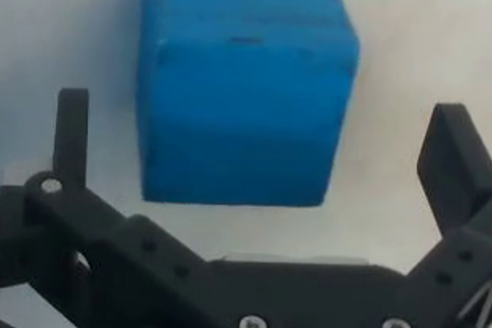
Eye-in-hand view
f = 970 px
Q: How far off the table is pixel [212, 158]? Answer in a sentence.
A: Its height is 2.1 inches.
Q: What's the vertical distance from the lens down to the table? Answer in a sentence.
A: The camera is at 10.0 inches.
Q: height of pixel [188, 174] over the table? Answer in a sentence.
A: It's 2.1 inches up.
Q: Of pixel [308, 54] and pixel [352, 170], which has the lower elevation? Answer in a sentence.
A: It's pixel [352, 170].
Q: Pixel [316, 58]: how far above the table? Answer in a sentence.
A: Its height is 2.1 inches.
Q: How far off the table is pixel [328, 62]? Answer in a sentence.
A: Its height is 2.1 inches.
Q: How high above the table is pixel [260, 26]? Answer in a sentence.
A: It's 1.7 inches up.
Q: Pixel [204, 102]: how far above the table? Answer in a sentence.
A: It's 2.0 inches up.
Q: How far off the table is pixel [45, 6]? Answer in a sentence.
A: Its height is 0.0 inches.
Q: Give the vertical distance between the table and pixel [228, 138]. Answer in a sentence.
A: It's 2.1 inches up.
